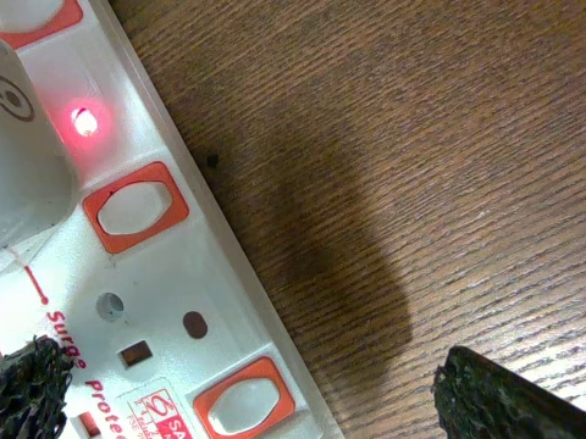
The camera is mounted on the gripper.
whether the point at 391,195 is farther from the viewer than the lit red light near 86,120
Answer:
yes
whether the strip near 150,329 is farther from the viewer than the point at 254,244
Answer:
no
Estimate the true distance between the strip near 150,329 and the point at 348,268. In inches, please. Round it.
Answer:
2 inches
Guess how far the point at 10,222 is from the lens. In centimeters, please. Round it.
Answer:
7 centimeters
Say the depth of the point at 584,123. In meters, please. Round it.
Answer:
0.11 meters
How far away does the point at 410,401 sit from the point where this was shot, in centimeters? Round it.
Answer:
12 centimeters
